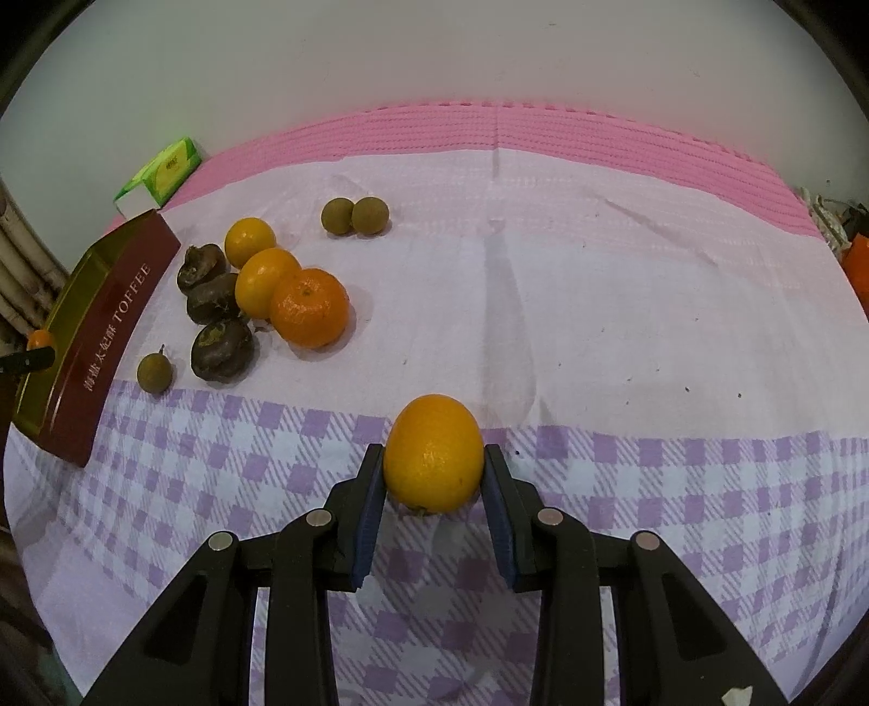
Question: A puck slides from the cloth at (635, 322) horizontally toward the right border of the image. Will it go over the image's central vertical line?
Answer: no

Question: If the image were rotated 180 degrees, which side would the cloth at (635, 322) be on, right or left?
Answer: left

